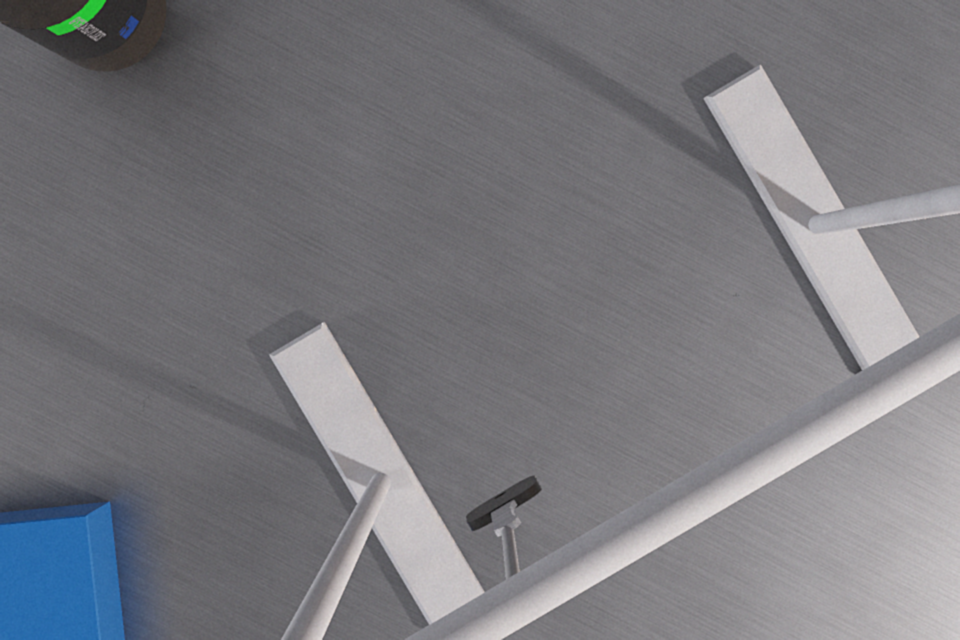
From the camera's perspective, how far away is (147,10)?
0.663 m

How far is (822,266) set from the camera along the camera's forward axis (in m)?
0.689

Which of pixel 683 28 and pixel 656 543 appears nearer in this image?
pixel 656 543

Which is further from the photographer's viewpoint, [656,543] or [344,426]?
[344,426]

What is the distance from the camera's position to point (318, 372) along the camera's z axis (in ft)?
2.265

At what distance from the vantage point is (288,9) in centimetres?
69.8

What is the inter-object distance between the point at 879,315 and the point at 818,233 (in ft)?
0.165

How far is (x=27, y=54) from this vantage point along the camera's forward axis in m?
0.699

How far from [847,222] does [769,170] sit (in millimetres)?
78

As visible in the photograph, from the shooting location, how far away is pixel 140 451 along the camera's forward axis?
70.3 centimetres

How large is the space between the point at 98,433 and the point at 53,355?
44mm

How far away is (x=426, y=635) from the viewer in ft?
0.916

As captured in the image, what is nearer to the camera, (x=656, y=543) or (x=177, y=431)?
(x=656, y=543)

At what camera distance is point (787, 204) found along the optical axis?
68.9 centimetres

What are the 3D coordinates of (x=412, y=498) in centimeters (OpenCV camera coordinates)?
(-3.2, 8.6, 69.2)

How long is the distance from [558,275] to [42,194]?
0.253 meters

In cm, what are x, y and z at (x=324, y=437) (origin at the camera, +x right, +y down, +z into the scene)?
(-7.4, 5.6, 69.1)
